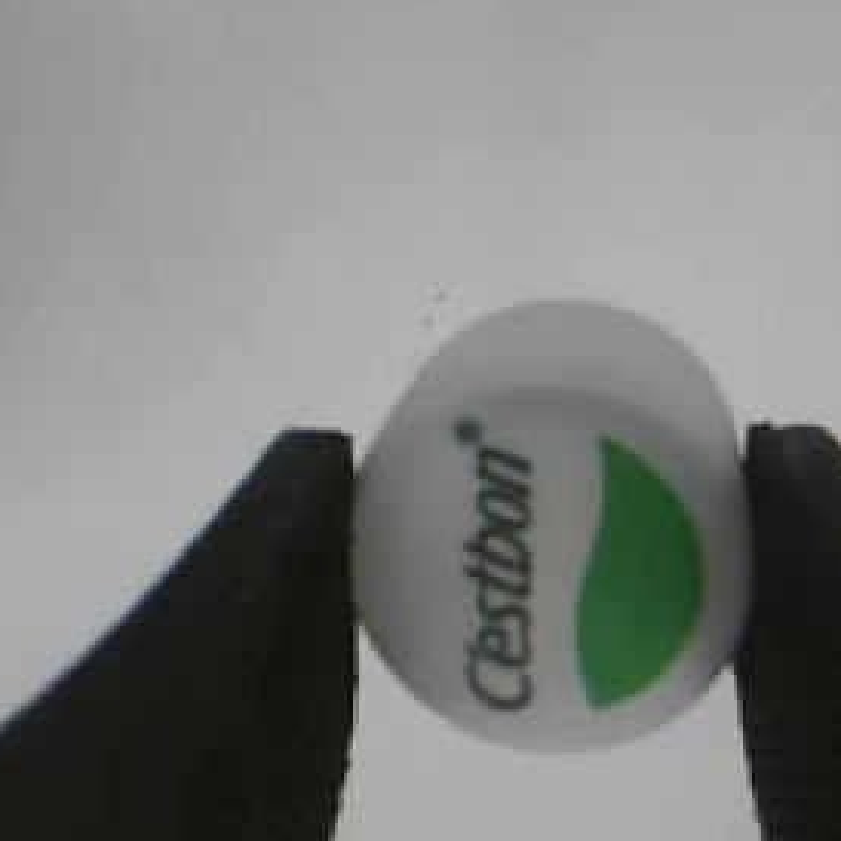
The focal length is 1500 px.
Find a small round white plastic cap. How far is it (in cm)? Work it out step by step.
Location: (550, 557)
Edges: (354, 526), (747, 526)
Size in pixels = 747 - 354 = 393 px
Physical size ~ 2.9 cm
Distance = focal length * physical size / size in pixels = 1500 * 2.9 / 393 = 11.1 cm
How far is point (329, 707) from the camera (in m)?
0.106
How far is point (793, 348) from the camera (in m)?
0.180
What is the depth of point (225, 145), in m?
0.183
